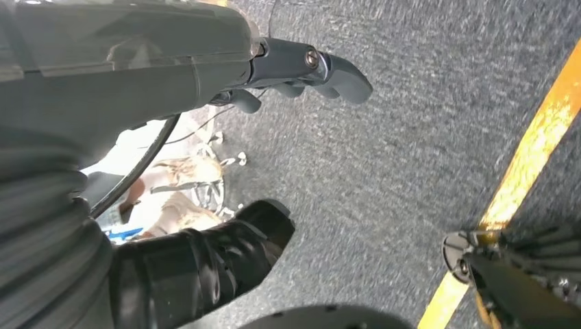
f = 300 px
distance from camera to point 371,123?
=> 0.331 metres
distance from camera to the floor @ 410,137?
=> 0.302 metres
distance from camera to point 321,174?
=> 0.396 metres
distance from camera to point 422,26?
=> 0.276 metres
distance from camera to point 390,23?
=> 0.298 metres
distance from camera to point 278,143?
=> 0.447 metres
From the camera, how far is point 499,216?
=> 0.256 metres
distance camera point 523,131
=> 0.235 metres
